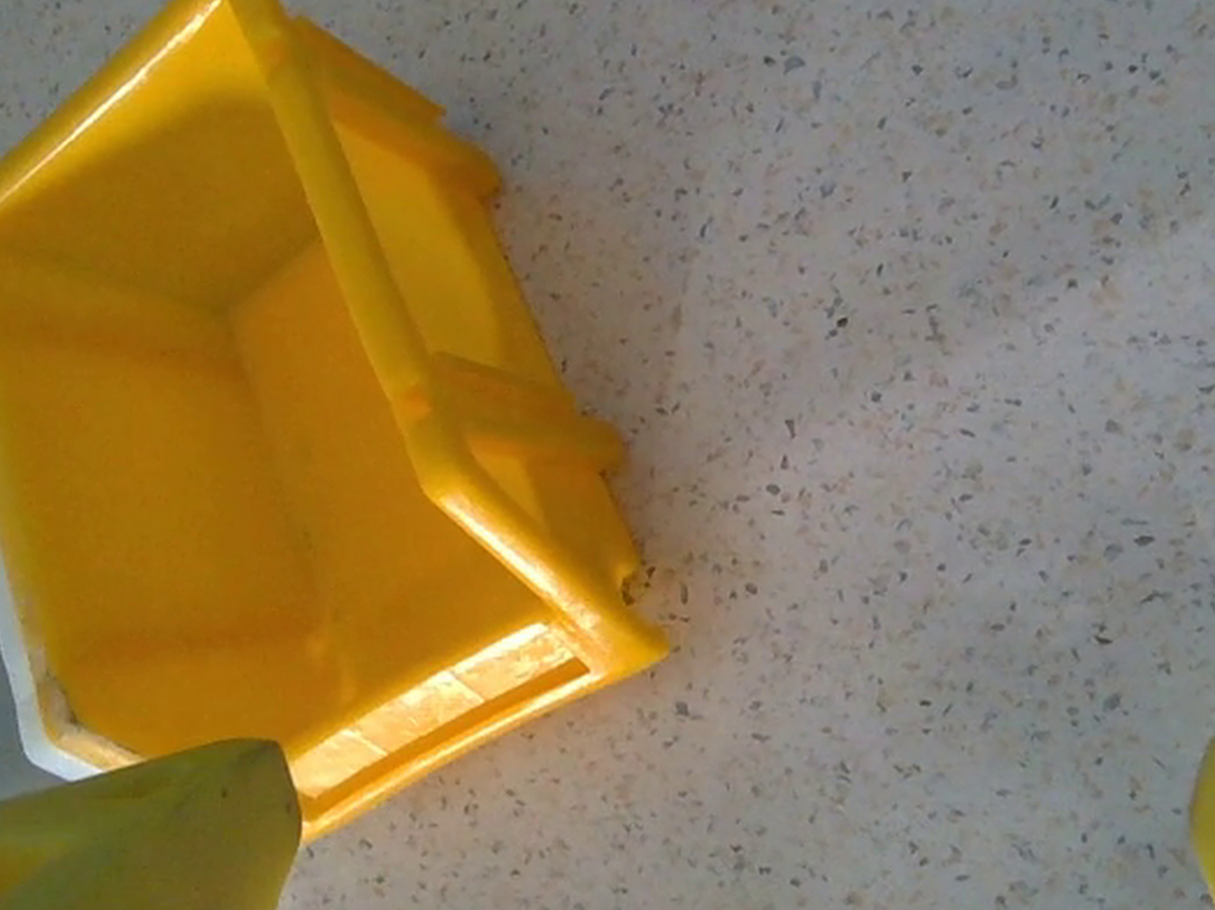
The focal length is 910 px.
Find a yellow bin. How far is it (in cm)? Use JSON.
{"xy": [261, 463], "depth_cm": 27.2}
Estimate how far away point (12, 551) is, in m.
0.207
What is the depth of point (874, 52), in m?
0.222
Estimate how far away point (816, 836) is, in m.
0.209
